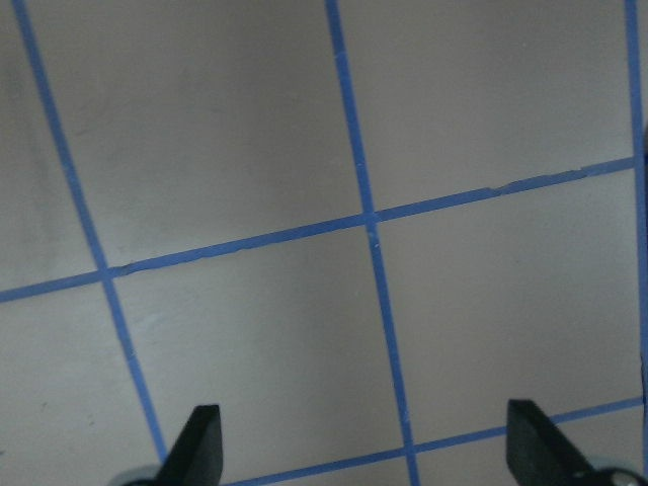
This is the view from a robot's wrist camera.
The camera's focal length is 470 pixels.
(1) How far does the camera sit from the spot at (395, 371)?
[a] 17.8 inches
[b] 9.2 inches
[c] 4.7 inches
Solution: [a] 17.8 inches
(2) How far does the camera sit from the spot at (54, 300)?
[a] 5.3 inches
[b] 9.4 inches
[c] 16.6 inches
Solution: [c] 16.6 inches
(3) How far does the camera sit from the spot at (35, 240)?
[a] 28.5 inches
[b] 50.5 inches
[c] 16.1 inches
[d] 89.5 inches
Solution: [c] 16.1 inches
(4) How far does the camera sit from the spot at (343, 233)?
[a] 16.4 inches
[b] 10.0 inches
Solution: [a] 16.4 inches
(5) How far does the camera sit from the spot at (384, 336)?
[a] 9.5 inches
[b] 17.4 inches
Solution: [b] 17.4 inches
